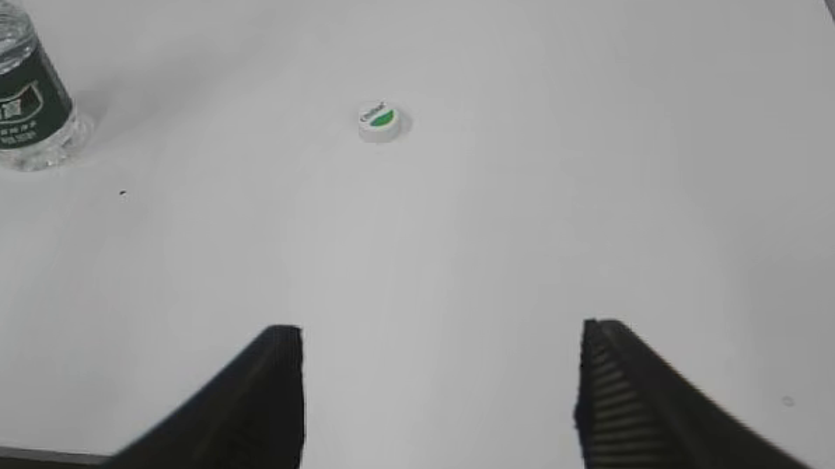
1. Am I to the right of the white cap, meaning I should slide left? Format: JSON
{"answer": true}
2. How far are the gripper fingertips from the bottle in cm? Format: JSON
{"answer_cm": 40.4}
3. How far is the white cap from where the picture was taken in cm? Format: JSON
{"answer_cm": 48.0}
